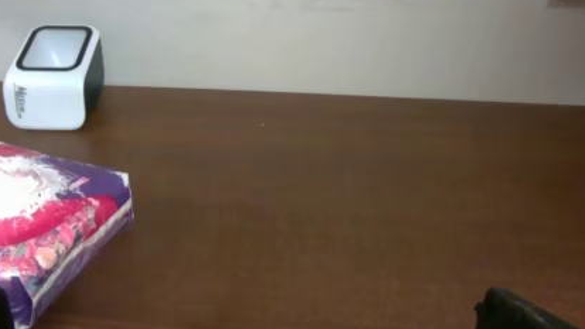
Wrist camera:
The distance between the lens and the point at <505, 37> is 60 centimetres.
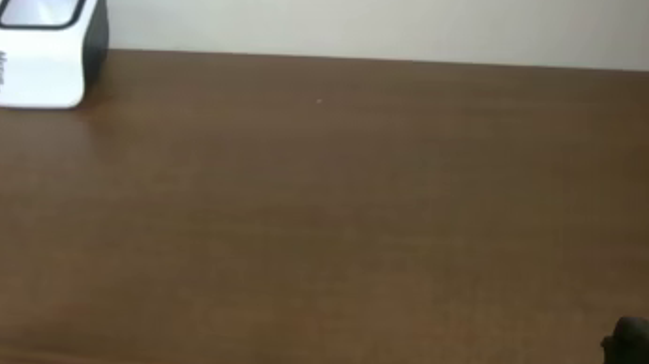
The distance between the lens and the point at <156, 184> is 42 centimetres.
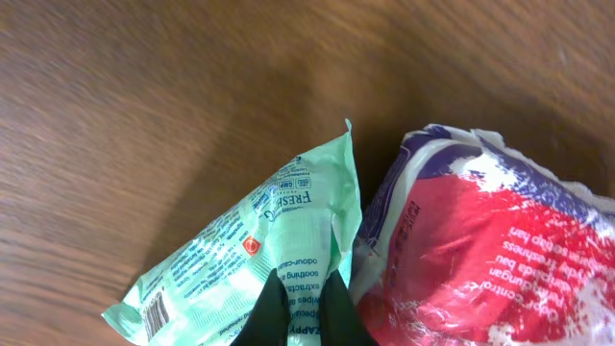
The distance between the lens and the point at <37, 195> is 12 centimetres.
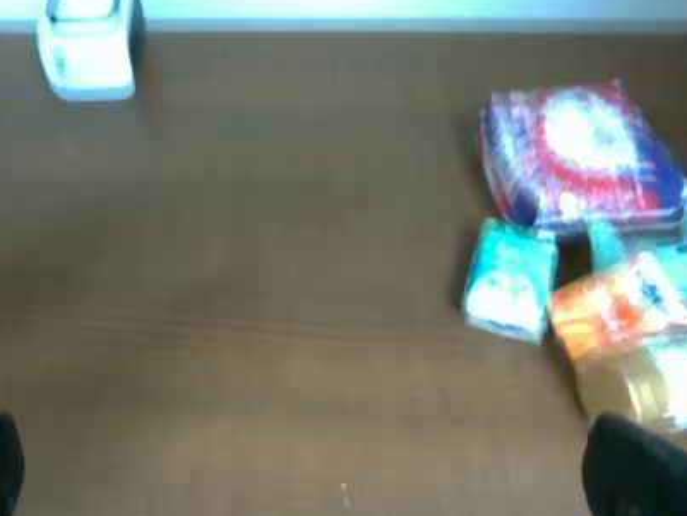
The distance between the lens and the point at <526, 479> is 35 centimetres.
